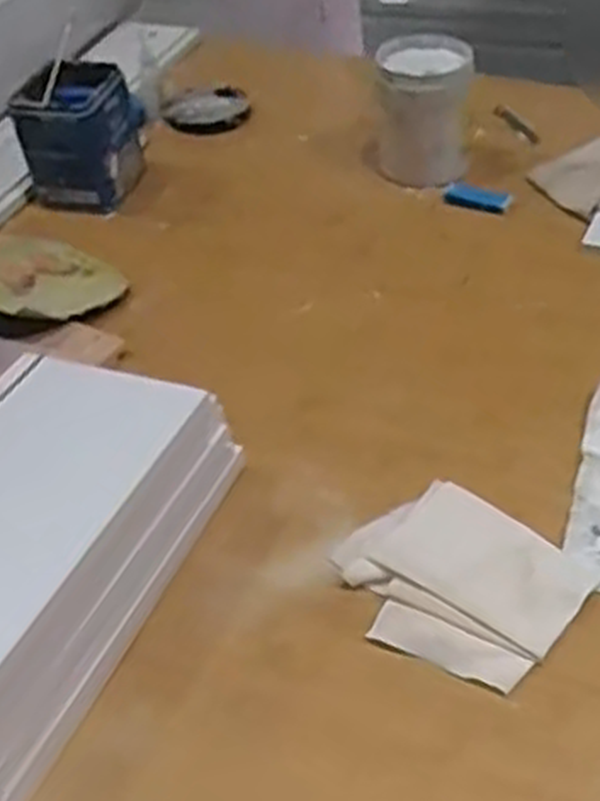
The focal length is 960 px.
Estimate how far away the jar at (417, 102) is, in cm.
101.3
